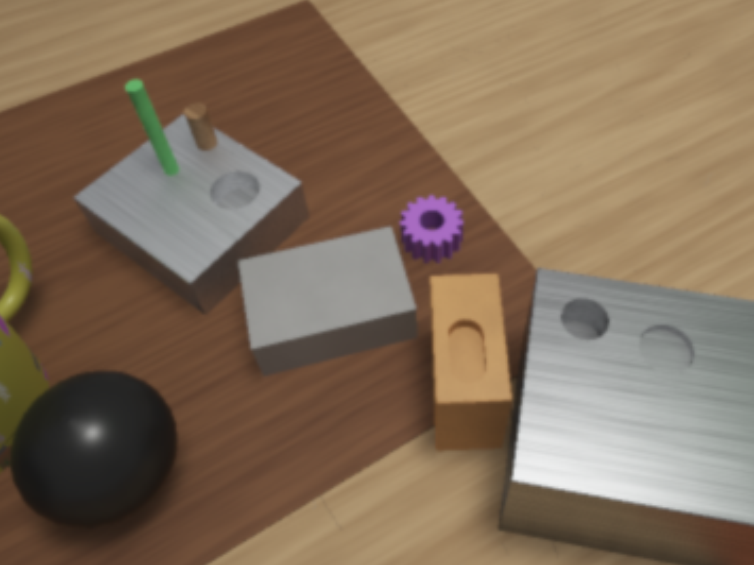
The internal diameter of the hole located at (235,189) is 2.8 cm.
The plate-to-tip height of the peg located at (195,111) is 2.6 cm.
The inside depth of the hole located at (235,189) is 1.5 cm.
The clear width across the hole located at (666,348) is 2.3 cm.
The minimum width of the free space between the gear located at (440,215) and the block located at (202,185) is 5.7 cm.
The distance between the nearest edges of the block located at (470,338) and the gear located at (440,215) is 4.5 cm.
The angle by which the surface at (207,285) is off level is 90°.
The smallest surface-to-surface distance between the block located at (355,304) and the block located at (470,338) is 0.7 cm.
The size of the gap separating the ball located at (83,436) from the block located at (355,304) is 4.4 cm.
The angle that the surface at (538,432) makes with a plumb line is 90°.
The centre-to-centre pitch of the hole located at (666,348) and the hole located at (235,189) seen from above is 24.0 cm.
